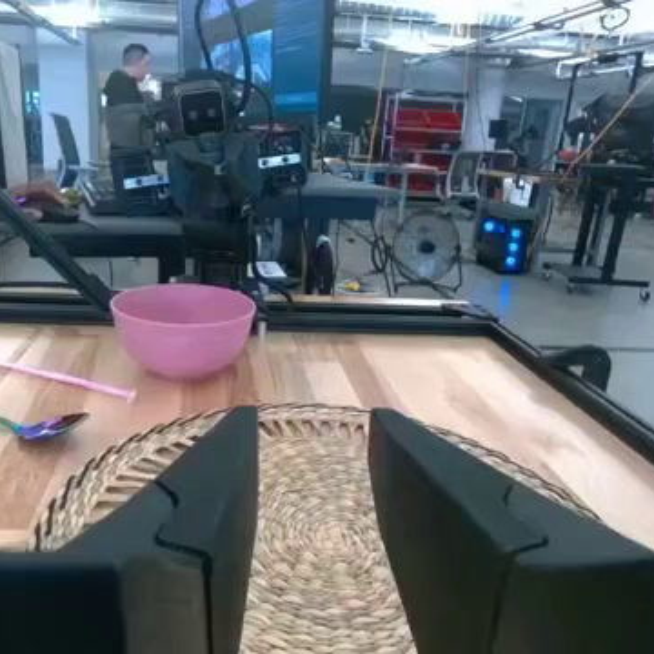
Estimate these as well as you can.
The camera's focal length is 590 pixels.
The sideways and vertical offset from the gripper's axis to the spoon is 0.18 m left and 0.19 m down.
The spoon has a depth from the camera of 0.48 m.
